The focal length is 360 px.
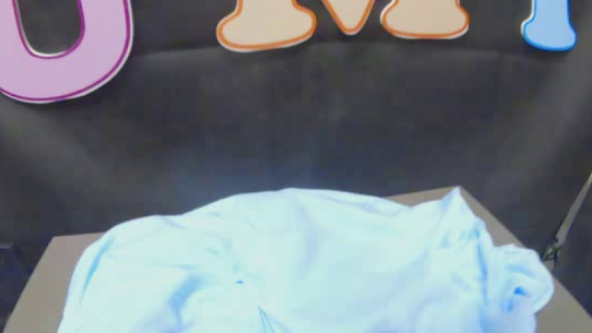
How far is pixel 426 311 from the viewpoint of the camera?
0.495 ft

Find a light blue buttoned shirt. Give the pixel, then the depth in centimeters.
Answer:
[306,284], 16.9 centimeters

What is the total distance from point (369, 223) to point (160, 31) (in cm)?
36.5

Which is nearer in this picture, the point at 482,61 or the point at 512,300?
the point at 512,300

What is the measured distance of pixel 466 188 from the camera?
1.919 ft

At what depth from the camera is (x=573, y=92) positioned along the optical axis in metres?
0.499

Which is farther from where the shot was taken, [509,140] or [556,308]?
[509,140]

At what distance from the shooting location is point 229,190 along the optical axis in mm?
531

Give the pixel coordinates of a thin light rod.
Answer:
[572,212]

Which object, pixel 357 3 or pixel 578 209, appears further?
pixel 578 209

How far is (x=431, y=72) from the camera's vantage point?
465 millimetres

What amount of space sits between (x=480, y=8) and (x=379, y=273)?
460mm

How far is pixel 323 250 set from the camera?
19.1 centimetres

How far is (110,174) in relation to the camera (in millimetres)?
487

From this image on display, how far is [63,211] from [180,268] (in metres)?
0.460

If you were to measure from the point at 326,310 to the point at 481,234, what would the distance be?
0.107m

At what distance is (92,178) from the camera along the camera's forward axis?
48.4cm

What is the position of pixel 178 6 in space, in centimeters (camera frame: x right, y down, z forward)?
(-14.1, -22.8, 38.0)

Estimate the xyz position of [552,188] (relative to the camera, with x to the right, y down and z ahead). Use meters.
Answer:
(0.547, 0.038, 0.623)
